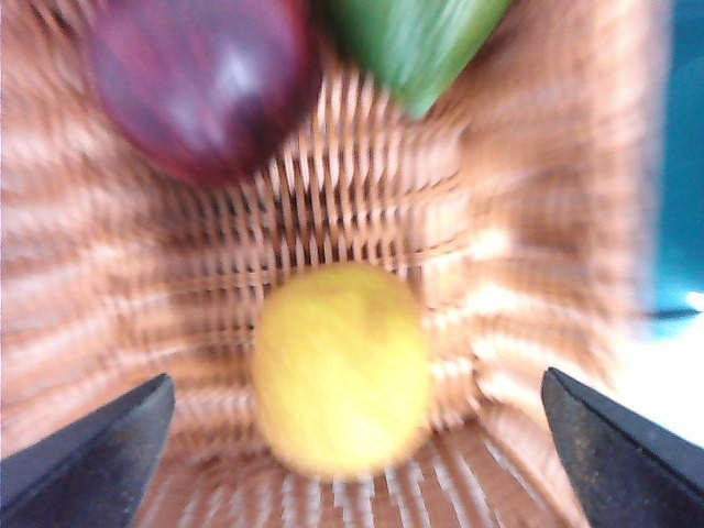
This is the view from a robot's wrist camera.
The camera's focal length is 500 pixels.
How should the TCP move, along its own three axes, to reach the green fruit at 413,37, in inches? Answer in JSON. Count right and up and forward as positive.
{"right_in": 0.5, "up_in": 3.1, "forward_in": 1.2}
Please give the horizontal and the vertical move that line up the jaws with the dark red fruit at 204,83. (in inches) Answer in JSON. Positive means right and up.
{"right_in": -1.4, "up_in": 2.7}
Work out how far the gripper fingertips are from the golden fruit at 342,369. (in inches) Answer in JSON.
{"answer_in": 0.7}
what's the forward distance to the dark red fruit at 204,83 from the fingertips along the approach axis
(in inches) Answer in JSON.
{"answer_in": 0.6}
